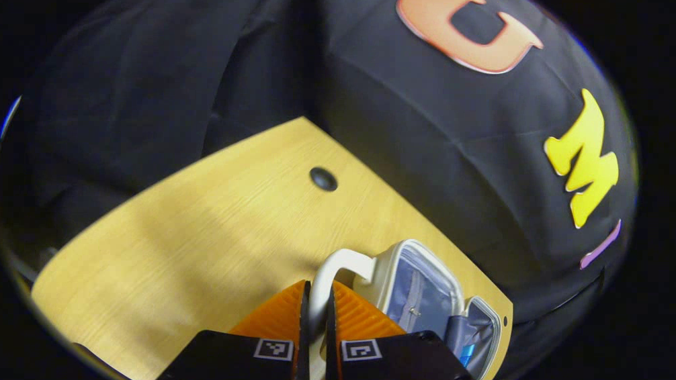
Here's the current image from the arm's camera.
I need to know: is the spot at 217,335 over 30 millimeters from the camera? Yes
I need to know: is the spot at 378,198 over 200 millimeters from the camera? Yes
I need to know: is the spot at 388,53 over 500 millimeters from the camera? No
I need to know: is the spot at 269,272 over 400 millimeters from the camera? No
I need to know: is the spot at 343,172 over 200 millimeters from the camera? Yes
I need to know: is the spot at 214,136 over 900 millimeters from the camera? No
